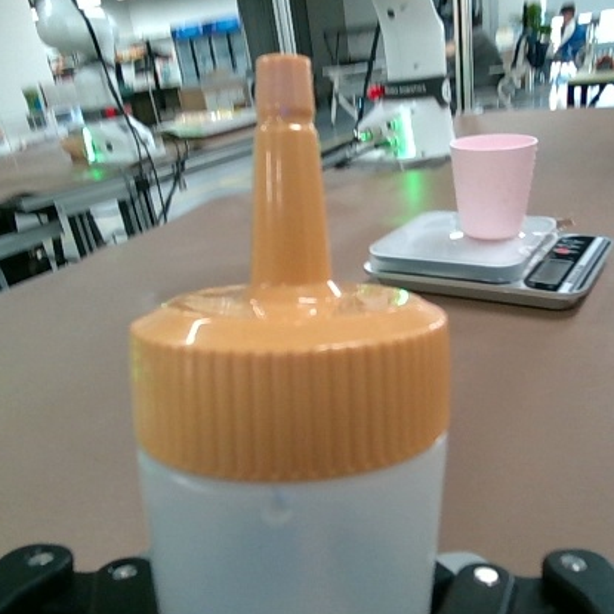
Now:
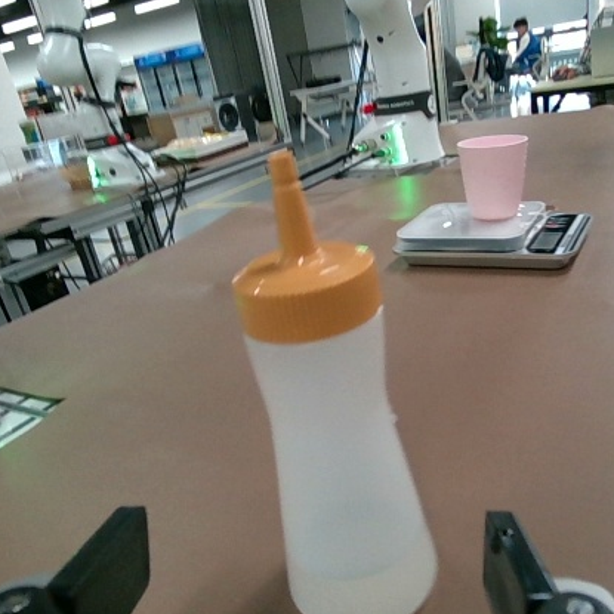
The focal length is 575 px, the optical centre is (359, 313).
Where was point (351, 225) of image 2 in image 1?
[334, 228]
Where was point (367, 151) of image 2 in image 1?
[371, 140]
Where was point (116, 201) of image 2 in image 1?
[107, 179]
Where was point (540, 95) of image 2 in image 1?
[578, 86]
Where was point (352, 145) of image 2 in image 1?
[356, 133]
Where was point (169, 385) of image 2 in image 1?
[46, 436]
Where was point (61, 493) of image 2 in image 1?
out of view
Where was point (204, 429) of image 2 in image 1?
[54, 517]
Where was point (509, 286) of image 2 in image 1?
[497, 330]
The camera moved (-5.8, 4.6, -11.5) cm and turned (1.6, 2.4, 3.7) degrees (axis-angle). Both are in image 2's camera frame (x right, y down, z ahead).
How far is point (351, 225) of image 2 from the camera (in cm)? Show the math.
Same point in image 1: (334, 228)
Lens distortion: small
With the camera's turn undone = (334, 228) rotated by (-1.6, -2.4, -3.7) degrees = (305, 247)
Shift in x = 305 - 351 = -46 px
Pixels from centre = 305 - 359 = -54 px
Depth = (focal length × move right - pixels from centre × move ahead) / shift = (575 × (-5.8) - (-54) × (-11.5)) / (-46) = (-3335 - 621) / (-46) = -3956 / (-46) = 86.0 cm
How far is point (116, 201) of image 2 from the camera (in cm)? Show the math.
Same point in image 1: (107, 179)
Lens distortion: small
With the camera's turn undone = (107, 179) rotated by (-1.6, -2.4, -3.7) degrees = (72, 211)
Shift in x = 72 - 116 = -44 px
Pixels from centre = 72 - 359 = -287 px
Depth = (focal length × move right - pixels from centre × move ahead) / shift = (575 × (-5.8) - (-287) × (-11.5)) / (-44) = (-3335 - 3300.5) / (-44) = -6635.5 / (-44) = 150.8 cm
